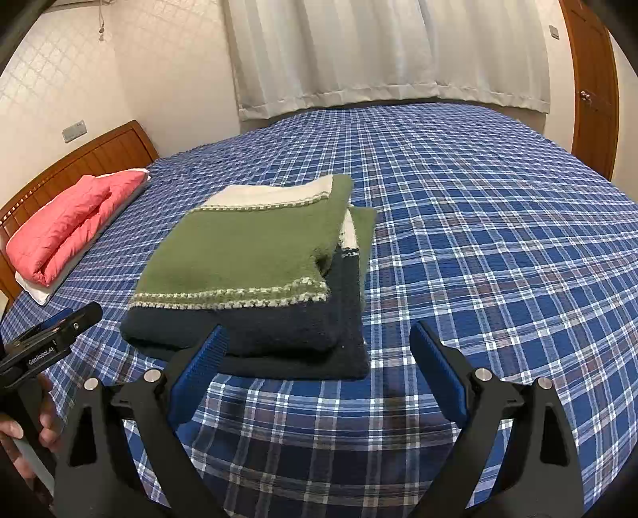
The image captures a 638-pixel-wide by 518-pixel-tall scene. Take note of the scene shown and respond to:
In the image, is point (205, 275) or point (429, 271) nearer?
point (205, 275)

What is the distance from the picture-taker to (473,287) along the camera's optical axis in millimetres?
187

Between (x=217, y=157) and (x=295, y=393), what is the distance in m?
0.880

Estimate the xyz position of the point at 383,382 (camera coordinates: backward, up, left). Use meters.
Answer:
(-0.152, -0.085, -0.044)

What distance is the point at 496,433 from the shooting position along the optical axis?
0.042 metres

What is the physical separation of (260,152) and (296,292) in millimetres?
631

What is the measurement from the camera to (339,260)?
0.197 meters

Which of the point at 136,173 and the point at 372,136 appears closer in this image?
the point at 372,136

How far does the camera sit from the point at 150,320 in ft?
0.575

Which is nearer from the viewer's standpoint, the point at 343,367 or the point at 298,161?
the point at 343,367

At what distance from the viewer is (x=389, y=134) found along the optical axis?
1.875ft

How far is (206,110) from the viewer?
1078 millimetres

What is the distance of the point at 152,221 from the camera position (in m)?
0.500

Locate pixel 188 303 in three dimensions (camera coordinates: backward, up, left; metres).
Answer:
(-0.173, -0.034, 0.103)

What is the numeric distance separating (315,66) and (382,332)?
115.3 centimetres

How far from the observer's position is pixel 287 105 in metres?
1.012

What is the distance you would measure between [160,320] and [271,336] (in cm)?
10.5

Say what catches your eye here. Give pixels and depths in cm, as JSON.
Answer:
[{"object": "sweater", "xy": [247, 271], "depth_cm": 17.7}]
